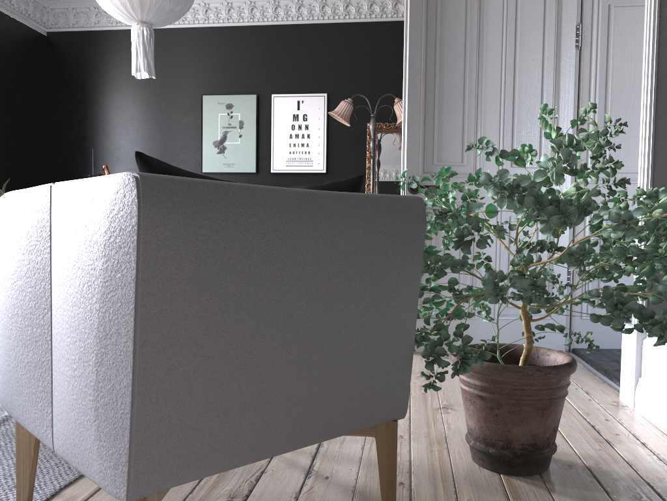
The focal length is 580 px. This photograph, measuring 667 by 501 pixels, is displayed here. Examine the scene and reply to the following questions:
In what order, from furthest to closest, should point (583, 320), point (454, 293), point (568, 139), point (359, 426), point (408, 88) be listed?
point (583, 320) → point (408, 88) → point (454, 293) → point (359, 426) → point (568, 139)

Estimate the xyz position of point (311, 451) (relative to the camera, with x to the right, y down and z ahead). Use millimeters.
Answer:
(-73, 618, 1886)

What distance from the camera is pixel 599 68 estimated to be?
357 cm

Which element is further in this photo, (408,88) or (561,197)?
(408,88)

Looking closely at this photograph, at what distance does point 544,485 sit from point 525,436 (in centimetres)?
14

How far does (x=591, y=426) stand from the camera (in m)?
2.18

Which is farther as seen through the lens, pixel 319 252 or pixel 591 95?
pixel 591 95

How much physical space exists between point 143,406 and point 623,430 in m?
1.87

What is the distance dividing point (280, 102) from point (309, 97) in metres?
0.40

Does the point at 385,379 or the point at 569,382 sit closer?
the point at 385,379

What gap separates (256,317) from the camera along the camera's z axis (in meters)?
1.04

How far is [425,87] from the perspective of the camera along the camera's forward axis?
11.2 ft

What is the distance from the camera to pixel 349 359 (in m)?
1.22

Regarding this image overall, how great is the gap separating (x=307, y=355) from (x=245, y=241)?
0.27 m

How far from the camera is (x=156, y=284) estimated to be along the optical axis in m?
0.93

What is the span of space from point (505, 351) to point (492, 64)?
6.96 feet

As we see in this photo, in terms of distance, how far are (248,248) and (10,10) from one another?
825cm

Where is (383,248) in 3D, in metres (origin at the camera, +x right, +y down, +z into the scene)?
(0.11, -0.03, 1.25)

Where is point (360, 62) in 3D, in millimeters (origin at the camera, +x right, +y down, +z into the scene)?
(360, -2650, 7697)

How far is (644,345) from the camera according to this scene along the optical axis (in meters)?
2.37

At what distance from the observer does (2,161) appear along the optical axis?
7.41 m

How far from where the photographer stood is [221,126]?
7936 millimetres

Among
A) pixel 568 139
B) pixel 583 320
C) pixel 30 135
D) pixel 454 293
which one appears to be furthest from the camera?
pixel 30 135
